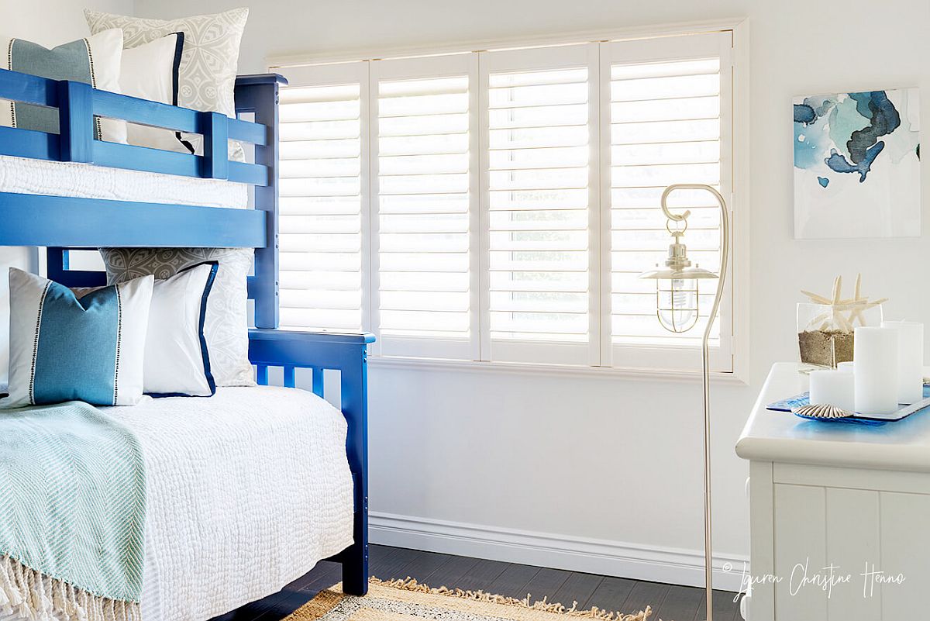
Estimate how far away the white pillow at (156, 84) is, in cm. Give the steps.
Edge pixels: (172, 33), (183, 153)
Actual size ≈ 36.3 cm
Size in pixels = √((183 − 172)² + (153 − 33)²) = 121 px
Focal length ≈ 840 px
Depth = focal length × actual size / size in pixels = 840 × 36.3 / 121 = 252.0 cm
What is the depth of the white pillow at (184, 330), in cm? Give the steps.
Edge pixels: (186, 267), (185, 396)
Actual size ≈ 37.9 cm
Size in pixels = √((186 − 185)² + (396 − 267)²) = 129 px
Depth = focal length × actual size / size in pixels = 840 × 37.9 / 129 = 246.8 cm
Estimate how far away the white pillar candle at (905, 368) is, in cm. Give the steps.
Edge pixels: (903, 321), (903, 404)
Actual size ≈ 12.3 cm
Size in pixels = 404 − 321 = 83 px
Depth = focal length × actual size / size in pixels = 840 × 12.3 / 83 = 124.5 cm
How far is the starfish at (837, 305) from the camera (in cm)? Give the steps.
Edge pixels: (807, 298), (886, 299)
Actual size ≈ 14.7 cm
Size in pixels = √((886 − 807)² + (299 − 298)²) = 79 px
Depth = focal length × actual size / size in pixels = 840 × 14.7 / 79 = 156.3 cm
